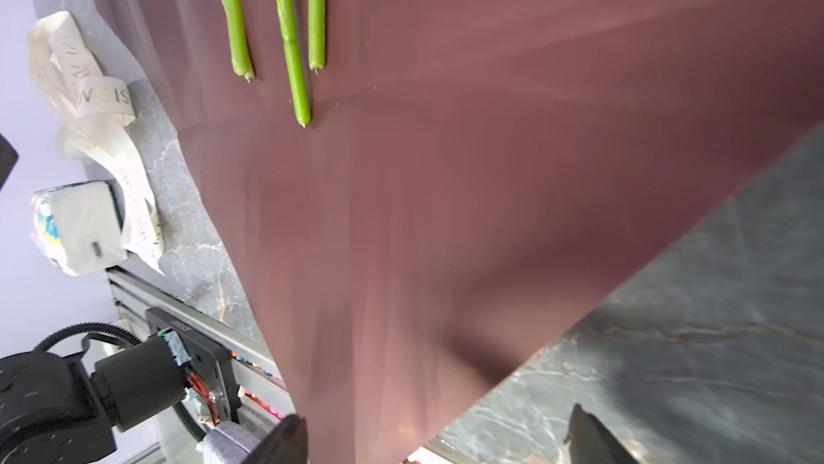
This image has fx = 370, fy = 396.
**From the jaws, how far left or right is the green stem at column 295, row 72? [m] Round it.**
left 0.06 m

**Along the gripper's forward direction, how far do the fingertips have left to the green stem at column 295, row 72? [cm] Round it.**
10 cm

